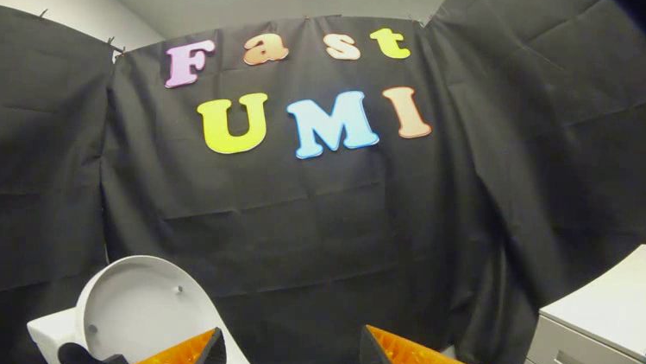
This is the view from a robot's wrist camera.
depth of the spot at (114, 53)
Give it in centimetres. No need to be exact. It's about 129 cm away.
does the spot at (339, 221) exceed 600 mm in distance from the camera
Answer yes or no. yes
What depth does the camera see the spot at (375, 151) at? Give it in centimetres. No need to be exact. Close to 131 cm.
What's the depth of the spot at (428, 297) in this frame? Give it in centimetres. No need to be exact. About 115 cm.
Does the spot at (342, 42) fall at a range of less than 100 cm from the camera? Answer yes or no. no
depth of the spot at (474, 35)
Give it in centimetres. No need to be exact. 109 cm or so.
